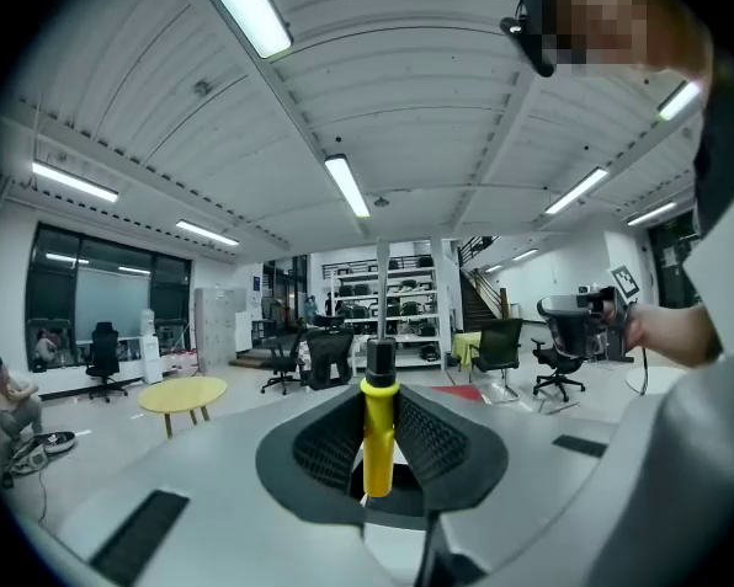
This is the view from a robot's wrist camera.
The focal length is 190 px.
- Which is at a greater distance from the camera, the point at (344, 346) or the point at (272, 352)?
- the point at (272, 352)
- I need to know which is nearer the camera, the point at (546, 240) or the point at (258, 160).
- the point at (258, 160)
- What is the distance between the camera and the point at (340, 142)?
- 5.4 ft
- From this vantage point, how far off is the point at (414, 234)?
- 12.5 ft
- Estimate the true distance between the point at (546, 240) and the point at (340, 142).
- 18.7 ft
